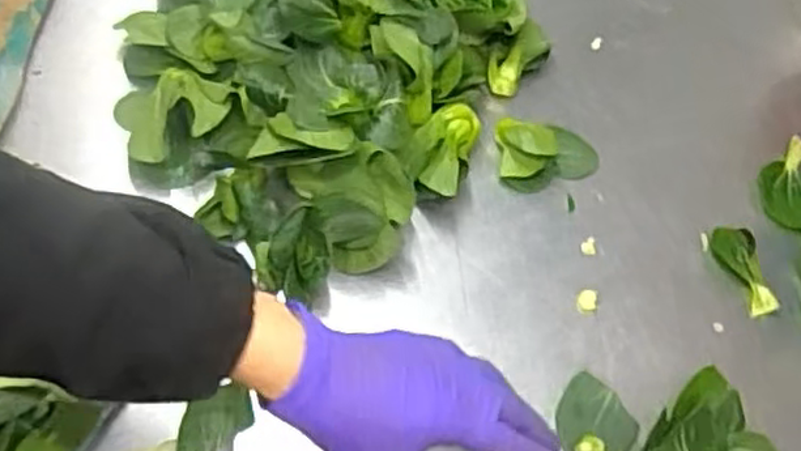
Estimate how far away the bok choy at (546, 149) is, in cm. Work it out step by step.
Edges: (494, 145), (598, 164)
Physical size ≈ 9.0 cm
Apparent size = √((598 − 494)² + (164 − 145)²) = 106 px
Focal length ≈ 850 px
Depth = focal length × physical size ÷ apparent size = 850 × 9.0 ÷ 106 = 72.2 cm
